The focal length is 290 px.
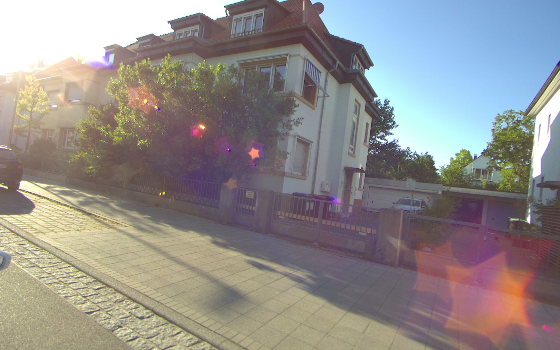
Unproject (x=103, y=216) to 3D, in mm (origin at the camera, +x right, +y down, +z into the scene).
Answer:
(-4659, 859, 7549)

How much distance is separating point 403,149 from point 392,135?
6.45ft

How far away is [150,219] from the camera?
790 centimetres

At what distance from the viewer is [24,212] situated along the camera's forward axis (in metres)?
7.12

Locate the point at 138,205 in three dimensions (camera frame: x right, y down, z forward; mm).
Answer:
(-4974, 755, 9999)

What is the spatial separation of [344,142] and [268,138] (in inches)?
209

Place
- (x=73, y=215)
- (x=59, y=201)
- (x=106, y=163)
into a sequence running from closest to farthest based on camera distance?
(x=73, y=215), (x=59, y=201), (x=106, y=163)

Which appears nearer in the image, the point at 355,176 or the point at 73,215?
the point at 73,215

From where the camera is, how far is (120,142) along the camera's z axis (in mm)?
10398

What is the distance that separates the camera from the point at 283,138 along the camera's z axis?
9.96 m

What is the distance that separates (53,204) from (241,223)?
5.67 m

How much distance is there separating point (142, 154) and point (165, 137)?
10.3ft

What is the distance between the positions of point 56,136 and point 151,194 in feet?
44.0

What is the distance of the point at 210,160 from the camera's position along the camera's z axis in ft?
36.6

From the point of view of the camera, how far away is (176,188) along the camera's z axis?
37.6ft

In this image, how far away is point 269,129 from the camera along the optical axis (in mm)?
10140

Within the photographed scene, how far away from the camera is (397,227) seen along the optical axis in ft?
20.1

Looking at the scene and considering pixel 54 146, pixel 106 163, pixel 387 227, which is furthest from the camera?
pixel 54 146

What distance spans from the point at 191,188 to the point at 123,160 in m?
4.11

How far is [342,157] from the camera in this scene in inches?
576

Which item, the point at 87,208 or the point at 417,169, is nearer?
the point at 87,208

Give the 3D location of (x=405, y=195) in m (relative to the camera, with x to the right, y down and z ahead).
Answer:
(10.03, 1.00, 23.21)
